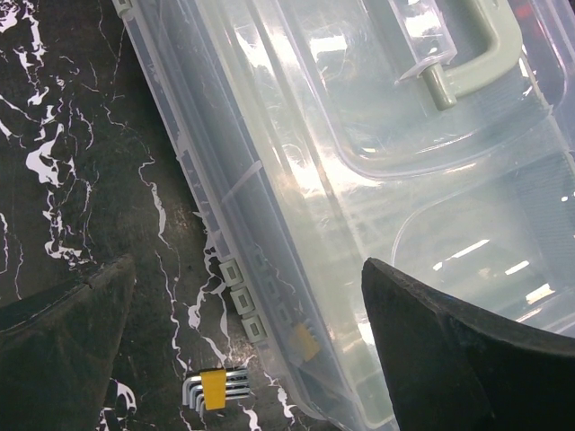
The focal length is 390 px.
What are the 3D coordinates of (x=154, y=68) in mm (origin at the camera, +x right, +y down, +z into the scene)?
(-86, -95, 244)

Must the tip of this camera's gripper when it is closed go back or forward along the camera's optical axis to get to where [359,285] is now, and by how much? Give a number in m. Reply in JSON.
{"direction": "forward", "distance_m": 0.020}

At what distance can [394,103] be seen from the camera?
187 mm

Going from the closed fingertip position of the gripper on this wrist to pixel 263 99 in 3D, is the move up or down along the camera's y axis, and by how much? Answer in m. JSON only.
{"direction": "up", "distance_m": 0.070}

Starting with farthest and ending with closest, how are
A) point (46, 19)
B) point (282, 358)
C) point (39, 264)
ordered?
point (46, 19)
point (39, 264)
point (282, 358)

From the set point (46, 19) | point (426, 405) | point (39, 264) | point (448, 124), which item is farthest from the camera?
point (46, 19)

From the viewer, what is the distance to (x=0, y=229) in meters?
0.32

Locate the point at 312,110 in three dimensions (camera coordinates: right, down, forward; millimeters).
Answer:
(10, -45, 171)

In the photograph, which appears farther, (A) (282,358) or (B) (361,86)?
(A) (282,358)

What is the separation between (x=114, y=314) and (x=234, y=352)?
247 mm

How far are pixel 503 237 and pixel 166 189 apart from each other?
0.27 meters

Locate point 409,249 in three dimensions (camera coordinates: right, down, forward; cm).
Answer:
(5.3, 1.5, 17.6)

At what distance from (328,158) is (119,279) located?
0.10m

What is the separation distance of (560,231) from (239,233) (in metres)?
0.17

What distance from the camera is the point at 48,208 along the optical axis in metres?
0.33

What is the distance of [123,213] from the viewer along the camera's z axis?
34.4cm

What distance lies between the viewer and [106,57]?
1.168ft

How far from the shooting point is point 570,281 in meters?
0.20

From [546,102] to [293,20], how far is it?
0.13 m

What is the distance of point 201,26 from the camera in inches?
6.72

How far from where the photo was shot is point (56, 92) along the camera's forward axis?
340 mm

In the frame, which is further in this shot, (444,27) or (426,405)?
(444,27)

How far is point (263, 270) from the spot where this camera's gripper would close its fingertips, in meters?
0.08

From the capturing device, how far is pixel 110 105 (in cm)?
35.2

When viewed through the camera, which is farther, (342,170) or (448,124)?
(448,124)

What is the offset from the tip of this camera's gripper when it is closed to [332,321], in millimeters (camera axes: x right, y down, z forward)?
(36, 29, 27)

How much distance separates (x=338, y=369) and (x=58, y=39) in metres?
0.37
